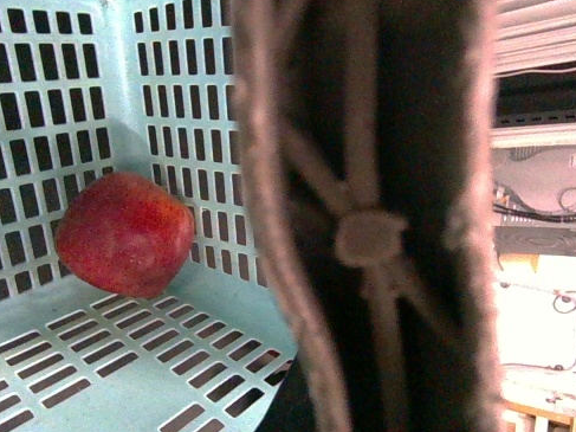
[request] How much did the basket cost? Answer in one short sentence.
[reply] The photo can't tell me what the basket cost.
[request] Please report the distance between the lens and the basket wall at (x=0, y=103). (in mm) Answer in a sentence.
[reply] Looking through the camera, the basket wall at (x=0, y=103) is about 273 mm away.
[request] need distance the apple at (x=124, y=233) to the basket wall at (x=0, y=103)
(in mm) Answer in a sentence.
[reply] From the apple at (x=124, y=233) to the basket wall at (x=0, y=103) it is 102 mm.
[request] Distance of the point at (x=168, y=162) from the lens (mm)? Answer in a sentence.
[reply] In camera coordinates, the point at (x=168, y=162) has a depth of 319 mm.
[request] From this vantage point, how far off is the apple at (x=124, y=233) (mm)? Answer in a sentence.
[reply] The estimated depth of the apple at (x=124, y=233) from the camera is 276 mm.
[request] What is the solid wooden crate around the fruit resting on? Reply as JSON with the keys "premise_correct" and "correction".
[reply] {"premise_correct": false, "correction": "The container around the fruit is a plastic basket with slots, not a solid wooden crate."}
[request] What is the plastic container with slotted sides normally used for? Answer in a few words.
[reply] Holding or carrying things
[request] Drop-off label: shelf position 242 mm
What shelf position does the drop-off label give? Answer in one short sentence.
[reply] The label gives a shelf position of 242 mm.
